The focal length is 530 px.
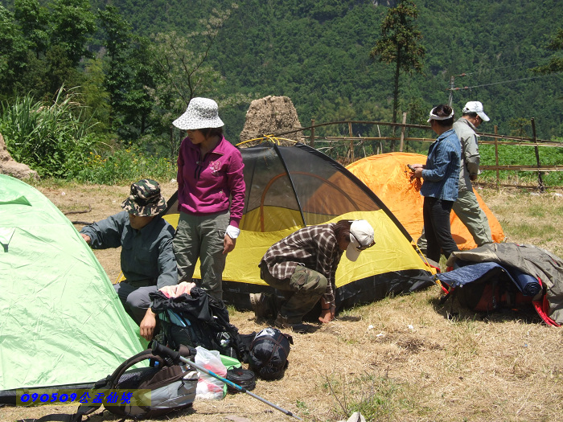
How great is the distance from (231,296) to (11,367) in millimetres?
2137

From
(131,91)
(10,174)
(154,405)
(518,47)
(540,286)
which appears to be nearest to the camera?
(154,405)

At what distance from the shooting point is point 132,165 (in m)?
11.7

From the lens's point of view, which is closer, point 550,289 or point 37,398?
point 37,398

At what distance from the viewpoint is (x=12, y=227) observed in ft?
10.4

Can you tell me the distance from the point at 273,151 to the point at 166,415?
2.85 meters

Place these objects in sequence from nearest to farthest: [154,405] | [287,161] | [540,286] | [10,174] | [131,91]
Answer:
1. [154,405]
2. [540,286]
3. [287,161]
4. [10,174]
5. [131,91]

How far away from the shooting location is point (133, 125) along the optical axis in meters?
33.4

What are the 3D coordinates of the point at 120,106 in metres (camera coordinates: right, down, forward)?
(-10.08, -6.54, 33.31)

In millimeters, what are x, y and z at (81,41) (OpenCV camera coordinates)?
(-12497, -10611, 33312)

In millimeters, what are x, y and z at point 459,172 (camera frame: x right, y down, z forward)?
(1694, -367, 5066)

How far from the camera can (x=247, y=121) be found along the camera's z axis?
1819 centimetres

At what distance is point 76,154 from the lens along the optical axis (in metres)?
11.1

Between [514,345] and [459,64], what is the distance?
7873 centimetres

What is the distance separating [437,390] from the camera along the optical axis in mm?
3162

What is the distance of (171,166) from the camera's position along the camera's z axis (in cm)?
1291

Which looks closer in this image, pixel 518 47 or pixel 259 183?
pixel 259 183

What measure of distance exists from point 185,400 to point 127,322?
700 mm

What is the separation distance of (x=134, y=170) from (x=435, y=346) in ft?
29.5

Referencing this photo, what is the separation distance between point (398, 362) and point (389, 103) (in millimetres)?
63988

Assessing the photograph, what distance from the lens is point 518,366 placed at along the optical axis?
11.2 ft

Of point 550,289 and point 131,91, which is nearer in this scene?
point 550,289

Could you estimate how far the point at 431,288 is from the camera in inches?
198
